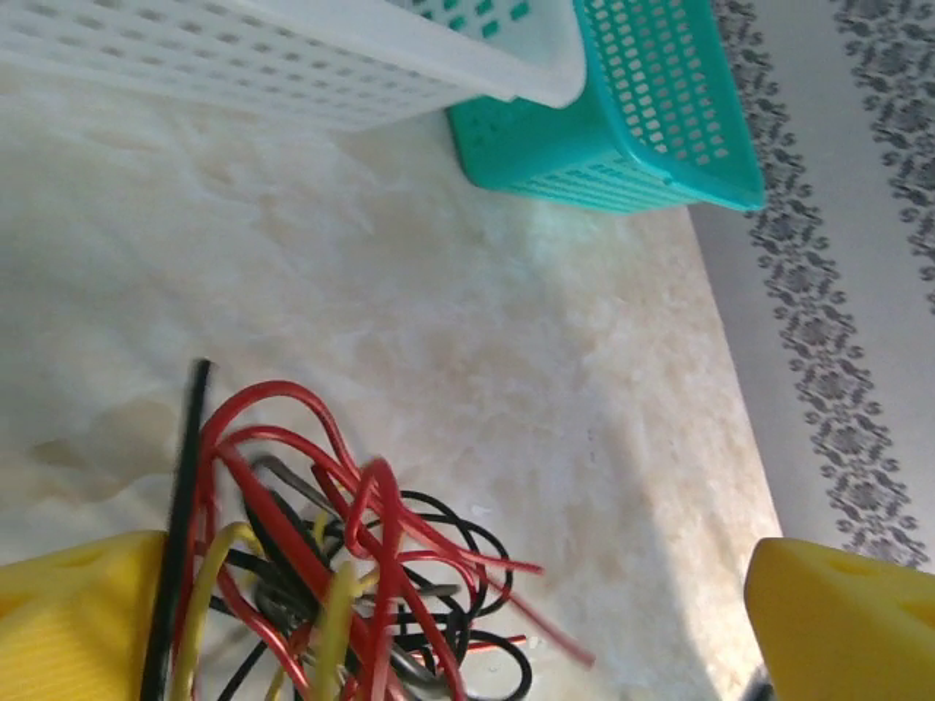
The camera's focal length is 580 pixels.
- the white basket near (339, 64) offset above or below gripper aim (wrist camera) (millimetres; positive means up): +75
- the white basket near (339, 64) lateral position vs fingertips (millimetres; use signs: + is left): +40
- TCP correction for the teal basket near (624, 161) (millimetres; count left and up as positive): [-74, +37]
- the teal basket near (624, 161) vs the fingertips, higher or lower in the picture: higher
